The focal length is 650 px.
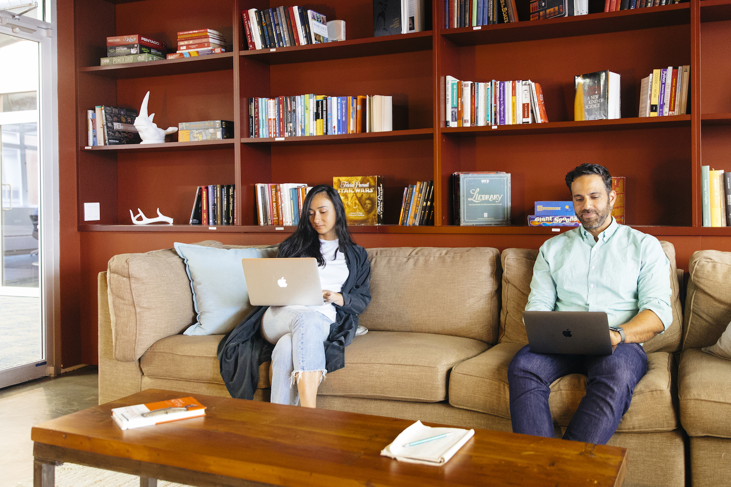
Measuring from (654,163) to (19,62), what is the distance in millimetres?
3455

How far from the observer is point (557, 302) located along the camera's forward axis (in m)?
2.44

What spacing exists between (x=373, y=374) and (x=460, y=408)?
13.1 inches

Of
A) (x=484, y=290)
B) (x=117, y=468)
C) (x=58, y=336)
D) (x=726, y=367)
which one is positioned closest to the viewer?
(x=117, y=468)

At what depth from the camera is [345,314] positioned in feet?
8.71

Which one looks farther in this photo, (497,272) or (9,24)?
(9,24)

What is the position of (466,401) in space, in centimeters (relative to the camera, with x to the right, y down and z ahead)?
(35, 54, 224)

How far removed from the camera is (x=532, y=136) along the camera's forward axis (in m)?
3.27

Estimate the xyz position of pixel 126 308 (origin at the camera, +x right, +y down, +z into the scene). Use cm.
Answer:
(-99, 27, 272)

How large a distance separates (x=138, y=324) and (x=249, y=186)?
1173 mm

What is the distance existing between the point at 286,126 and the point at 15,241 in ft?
5.50

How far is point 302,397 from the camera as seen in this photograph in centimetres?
233

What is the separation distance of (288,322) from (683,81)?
1.96 m

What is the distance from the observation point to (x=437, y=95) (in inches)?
123

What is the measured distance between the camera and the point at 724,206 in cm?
270

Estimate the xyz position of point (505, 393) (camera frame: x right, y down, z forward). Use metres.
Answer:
(0.46, 0.50, 2.14)

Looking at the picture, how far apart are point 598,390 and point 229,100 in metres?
2.84

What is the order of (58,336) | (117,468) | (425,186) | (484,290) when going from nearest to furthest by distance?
1. (117,468)
2. (484,290)
3. (425,186)
4. (58,336)

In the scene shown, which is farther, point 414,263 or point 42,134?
point 42,134

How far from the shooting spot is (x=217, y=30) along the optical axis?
3.93 m

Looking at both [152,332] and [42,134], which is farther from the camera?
[42,134]

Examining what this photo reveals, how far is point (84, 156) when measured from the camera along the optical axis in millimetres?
4018

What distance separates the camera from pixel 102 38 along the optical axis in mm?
4119
